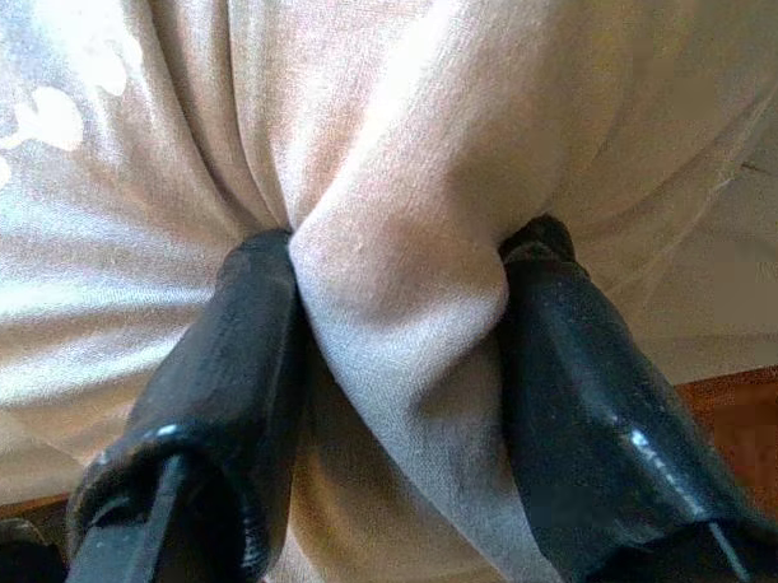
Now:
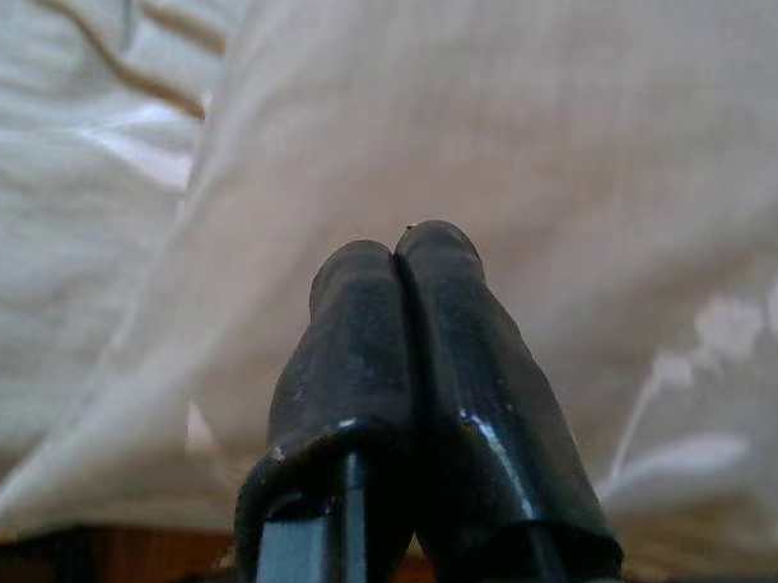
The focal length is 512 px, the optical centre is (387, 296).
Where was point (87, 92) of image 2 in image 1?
out of view
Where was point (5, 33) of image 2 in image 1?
out of view
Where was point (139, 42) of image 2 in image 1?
out of view
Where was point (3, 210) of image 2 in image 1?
out of view
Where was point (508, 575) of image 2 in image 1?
on the gripper
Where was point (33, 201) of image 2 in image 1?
out of view
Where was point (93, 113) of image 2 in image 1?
out of view
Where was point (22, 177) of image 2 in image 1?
out of view
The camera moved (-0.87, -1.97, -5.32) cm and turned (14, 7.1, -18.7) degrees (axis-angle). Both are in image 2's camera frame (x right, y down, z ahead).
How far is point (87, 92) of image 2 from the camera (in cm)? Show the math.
In image 1: out of view, so can't triangulate
Estimated depth ≈ 24.7 cm
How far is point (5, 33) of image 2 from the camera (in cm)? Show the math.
In image 1: out of view, so can't triangulate
Estimated depth ≈ 25.1 cm
